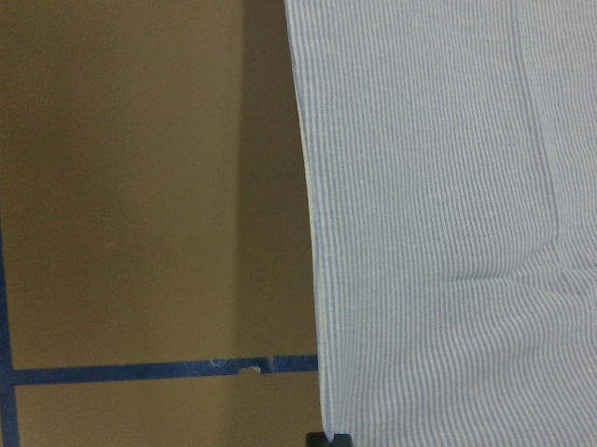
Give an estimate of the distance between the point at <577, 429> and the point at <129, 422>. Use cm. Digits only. 25.0
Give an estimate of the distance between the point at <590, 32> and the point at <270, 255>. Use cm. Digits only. 22.8
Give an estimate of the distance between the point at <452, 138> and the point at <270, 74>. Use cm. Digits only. 11.0
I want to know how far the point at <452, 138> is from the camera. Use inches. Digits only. 9.7
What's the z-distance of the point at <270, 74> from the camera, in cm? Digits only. 24.8
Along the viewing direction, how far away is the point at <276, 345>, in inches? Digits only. 10.2
